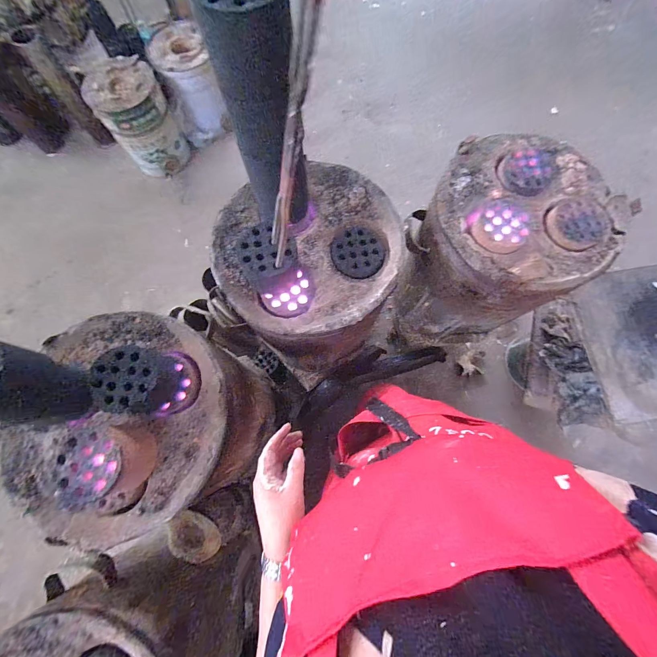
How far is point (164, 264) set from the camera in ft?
5.163

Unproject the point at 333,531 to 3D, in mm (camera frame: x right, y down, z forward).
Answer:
(4, 159, 252)

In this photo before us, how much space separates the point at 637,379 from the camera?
0.770 meters

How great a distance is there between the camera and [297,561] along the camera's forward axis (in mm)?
257

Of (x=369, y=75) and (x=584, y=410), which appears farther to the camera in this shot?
(x=369, y=75)

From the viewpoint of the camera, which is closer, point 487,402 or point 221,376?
point 221,376

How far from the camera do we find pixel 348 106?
1.733 metres

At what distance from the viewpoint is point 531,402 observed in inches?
41.21

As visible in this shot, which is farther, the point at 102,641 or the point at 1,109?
the point at 1,109

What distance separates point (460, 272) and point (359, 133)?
1.491 m

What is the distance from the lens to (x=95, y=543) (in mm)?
483

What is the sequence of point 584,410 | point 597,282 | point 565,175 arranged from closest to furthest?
point 565,175, point 597,282, point 584,410

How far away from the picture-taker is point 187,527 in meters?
0.657

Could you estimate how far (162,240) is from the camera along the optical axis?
1.614 meters

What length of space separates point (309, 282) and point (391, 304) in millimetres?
828

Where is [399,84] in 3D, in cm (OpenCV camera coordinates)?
(35.1, -120.5, 158.8)

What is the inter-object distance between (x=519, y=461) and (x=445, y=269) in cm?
54.1

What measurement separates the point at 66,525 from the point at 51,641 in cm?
14.8

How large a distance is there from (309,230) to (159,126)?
51.26 inches

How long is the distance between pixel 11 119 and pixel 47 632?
7.312 feet

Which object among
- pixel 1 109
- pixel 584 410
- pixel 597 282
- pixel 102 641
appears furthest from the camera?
pixel 1 109

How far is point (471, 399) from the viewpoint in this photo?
4.656 feet

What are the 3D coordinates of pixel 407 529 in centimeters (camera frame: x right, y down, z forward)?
(5.2, 13.2, 21.2)
